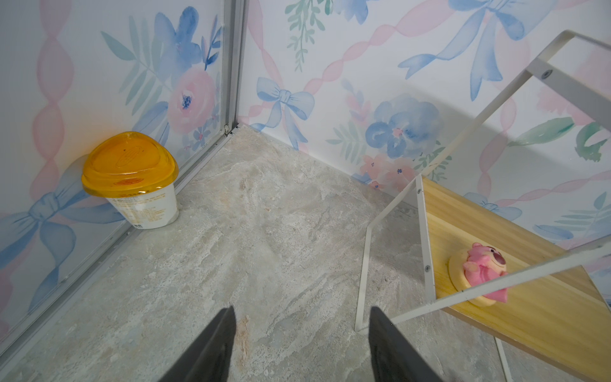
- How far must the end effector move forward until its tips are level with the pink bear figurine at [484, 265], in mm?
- 104 millimeters in the pointing direction.
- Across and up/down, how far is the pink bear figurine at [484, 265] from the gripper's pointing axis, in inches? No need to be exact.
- Move 8 inches right and 3 inches down.
